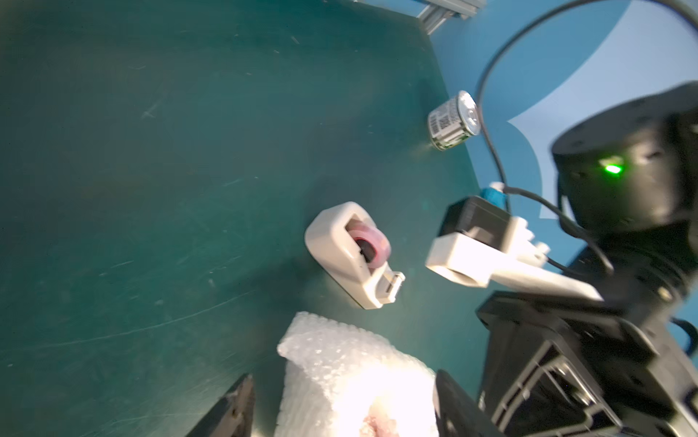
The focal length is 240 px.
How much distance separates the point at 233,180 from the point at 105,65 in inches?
4.35

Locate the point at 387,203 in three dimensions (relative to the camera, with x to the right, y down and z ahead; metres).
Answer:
(0.057, -0.026, 0.337)

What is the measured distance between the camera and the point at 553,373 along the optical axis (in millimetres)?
143

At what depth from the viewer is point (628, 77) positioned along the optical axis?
15.90 inches

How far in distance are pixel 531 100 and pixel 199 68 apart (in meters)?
0.561

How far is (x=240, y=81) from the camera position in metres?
0.236

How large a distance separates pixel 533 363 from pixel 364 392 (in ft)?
0.346

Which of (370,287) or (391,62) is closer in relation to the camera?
(370,287)

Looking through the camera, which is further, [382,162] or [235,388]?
[382,162]

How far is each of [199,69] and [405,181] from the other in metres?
0.278

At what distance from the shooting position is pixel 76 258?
0.504ft

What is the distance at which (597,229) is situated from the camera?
0.159m

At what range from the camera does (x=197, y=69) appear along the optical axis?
0.214 m

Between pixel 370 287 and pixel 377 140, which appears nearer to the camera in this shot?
pixel 370 287

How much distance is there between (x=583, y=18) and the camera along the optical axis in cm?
40.5

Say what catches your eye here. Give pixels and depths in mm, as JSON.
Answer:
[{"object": "bubble wrap", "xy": [351, 375], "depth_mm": 167}]

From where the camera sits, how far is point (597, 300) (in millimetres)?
136

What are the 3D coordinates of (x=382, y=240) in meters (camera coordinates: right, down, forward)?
(0.036, 0.016, 0.250)
